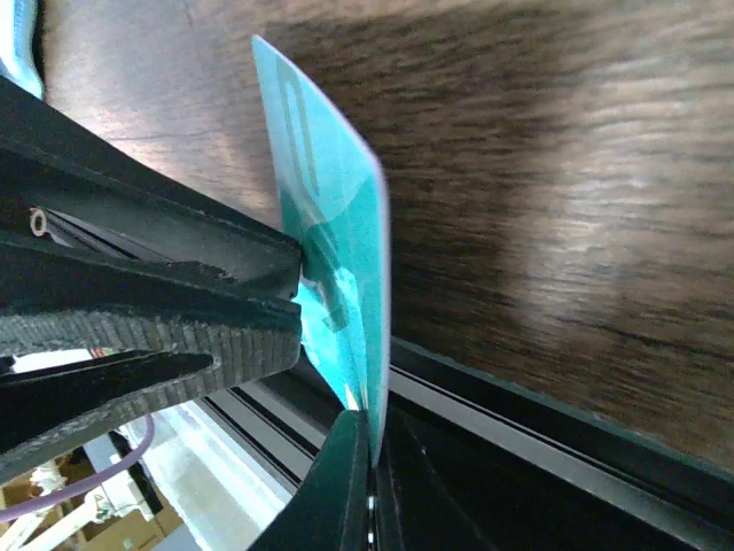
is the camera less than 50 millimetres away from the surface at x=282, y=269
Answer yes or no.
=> no
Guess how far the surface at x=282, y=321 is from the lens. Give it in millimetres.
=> 78 millimetres
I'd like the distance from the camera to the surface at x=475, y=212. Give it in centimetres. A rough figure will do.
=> 6 centimetres
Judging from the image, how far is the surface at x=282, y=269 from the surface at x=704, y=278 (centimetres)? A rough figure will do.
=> 7 centimetres
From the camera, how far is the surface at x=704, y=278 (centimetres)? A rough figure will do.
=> 4 centimetres
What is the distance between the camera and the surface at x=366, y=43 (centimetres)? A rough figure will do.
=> 6 centimetres
